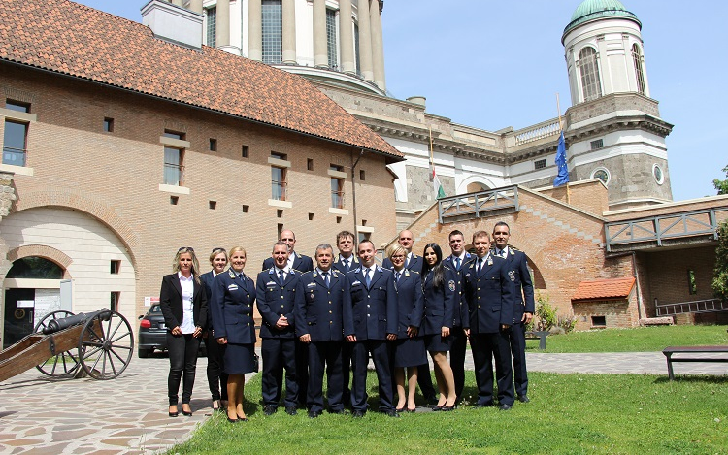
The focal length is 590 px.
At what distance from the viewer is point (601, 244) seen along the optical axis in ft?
74.4

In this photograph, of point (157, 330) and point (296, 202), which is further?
point (296, 202)

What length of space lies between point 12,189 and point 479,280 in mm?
14916

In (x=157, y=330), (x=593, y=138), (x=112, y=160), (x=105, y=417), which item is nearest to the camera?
(x=105, y=417)

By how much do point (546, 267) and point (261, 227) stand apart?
11.7 m

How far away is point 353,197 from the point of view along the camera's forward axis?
27688mm

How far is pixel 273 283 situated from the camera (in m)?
7.70

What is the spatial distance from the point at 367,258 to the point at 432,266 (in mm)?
874

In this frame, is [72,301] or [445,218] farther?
[445,218]

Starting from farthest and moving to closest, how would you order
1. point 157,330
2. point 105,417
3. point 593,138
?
point 593,138 → point 157,330 → point 105,417

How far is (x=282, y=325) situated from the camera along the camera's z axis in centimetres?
750

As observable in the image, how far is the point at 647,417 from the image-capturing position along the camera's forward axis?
6.29m

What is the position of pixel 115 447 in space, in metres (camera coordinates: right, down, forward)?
(-2.45, 2.17, 5.80)

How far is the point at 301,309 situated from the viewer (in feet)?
24.8

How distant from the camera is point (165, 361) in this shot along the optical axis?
15594mm

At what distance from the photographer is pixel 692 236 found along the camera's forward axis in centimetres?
2138

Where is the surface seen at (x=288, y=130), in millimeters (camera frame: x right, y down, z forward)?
(-3168, -4088, 24859)

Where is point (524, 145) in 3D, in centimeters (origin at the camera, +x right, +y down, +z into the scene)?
(1321, -678, 4853)

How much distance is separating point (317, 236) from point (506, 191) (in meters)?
8.45

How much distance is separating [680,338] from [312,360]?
39.5 feet

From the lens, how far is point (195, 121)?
22406 millimetres

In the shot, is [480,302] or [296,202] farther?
[296,202]

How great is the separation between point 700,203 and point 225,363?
2070 cm
